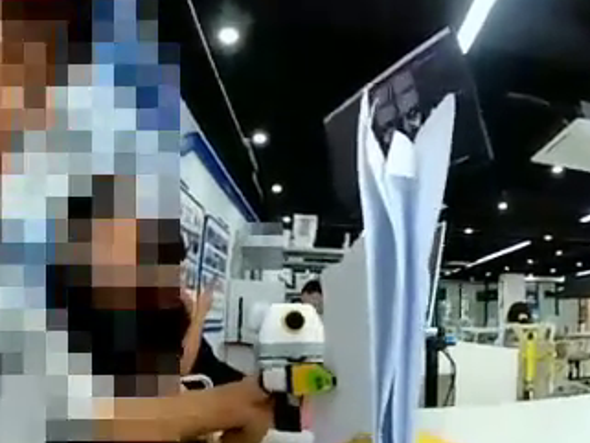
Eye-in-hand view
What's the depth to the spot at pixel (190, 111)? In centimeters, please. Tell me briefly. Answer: The estimated depth of the spot at pixel (190, 111) from the camera is 329.2cm.
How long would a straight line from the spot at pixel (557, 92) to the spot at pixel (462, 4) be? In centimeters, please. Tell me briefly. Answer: The Euclidean distance from the spot at pixel (557, 92) to the spot at pixel (462, 4) measures 126.2cm.
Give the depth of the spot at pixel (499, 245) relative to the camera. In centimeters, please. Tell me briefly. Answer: Measured from the camera, the spot at pixel (499, 245) is 461.6cm away.
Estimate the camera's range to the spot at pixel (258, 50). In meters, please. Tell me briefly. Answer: The spot at pixel (258, 50) sits 2.884m from the camera.
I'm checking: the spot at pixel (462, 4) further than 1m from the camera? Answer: yes
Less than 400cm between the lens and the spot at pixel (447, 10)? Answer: yes
